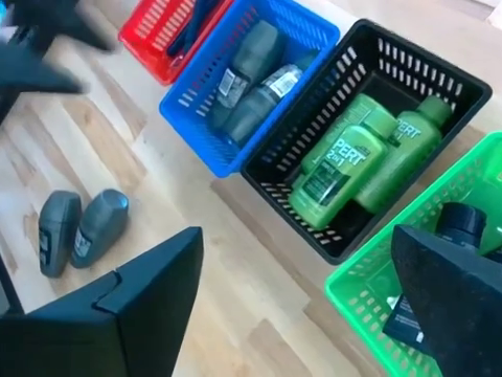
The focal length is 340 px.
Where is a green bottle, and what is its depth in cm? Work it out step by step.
Location: (344, 169)
Edges: (301, 217), (390, 115)
Span in the image = √((390 − 301)² + (217 − 115)²) = 135 px
Actual span ≈ 9.7 cm
Depth = focal length × actual span ÷ span in the image = 340 × 9.7 ÷ 135 = 24.4 cm
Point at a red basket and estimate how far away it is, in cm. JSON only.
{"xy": [159, 20], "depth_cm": 37.9}
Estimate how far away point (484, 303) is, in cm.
6.8
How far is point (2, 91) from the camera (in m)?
0.262
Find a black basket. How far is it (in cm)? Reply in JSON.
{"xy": [377, 66], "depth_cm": 29.0}
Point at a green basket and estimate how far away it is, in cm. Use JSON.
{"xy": [500, 179], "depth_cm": 23.8}
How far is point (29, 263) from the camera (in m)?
0.472
